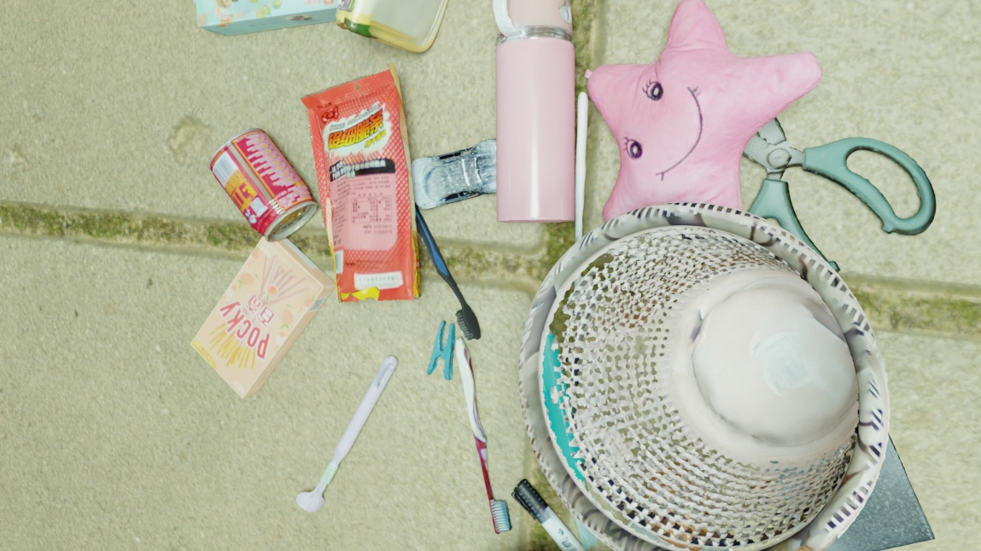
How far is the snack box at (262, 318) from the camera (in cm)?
79.4
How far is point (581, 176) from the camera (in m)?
0.654
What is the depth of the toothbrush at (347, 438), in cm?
77.5
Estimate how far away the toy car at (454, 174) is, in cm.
70.2
